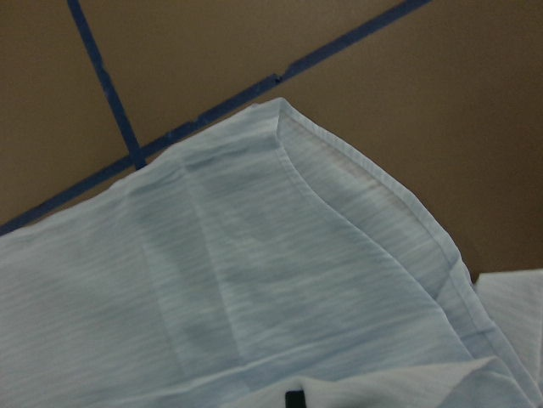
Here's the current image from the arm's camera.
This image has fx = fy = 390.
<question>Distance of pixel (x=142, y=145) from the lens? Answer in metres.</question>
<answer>Roughly 0.311 metres</answer>
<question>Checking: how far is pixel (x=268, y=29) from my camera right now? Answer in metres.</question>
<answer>Roughly 0.302 metres</answer>
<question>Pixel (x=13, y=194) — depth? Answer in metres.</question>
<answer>Roughly 0.326 metres</answer>
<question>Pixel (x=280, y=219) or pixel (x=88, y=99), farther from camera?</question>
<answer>Pixel (x=88, y=99)</answer>
